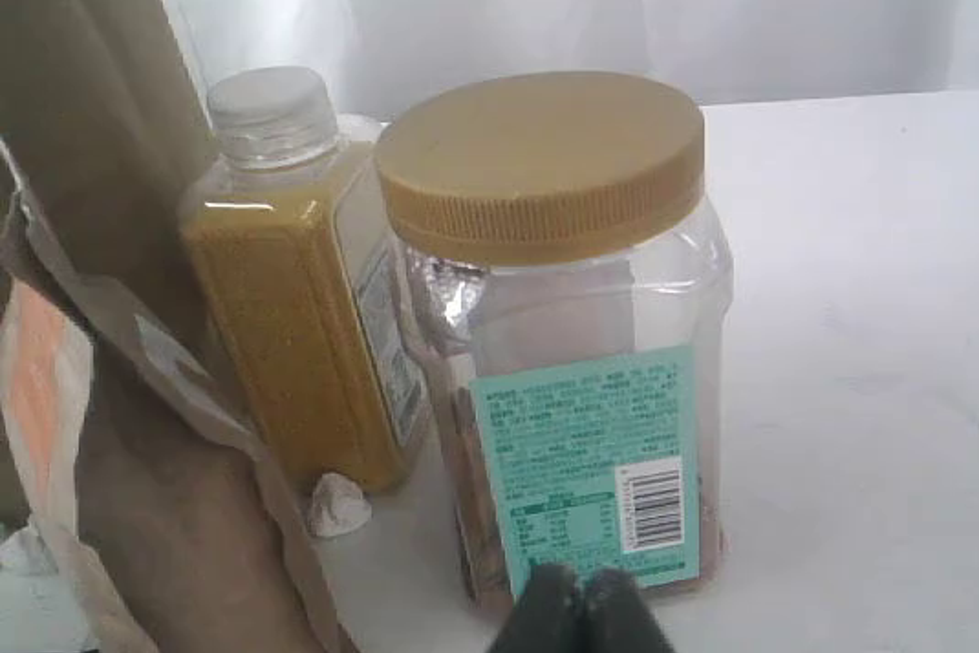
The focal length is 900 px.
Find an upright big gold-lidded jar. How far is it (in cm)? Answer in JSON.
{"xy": [560, 308], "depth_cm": 24.2}
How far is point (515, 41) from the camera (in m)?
0.743
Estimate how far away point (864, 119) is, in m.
0.640
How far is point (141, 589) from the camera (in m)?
0.235
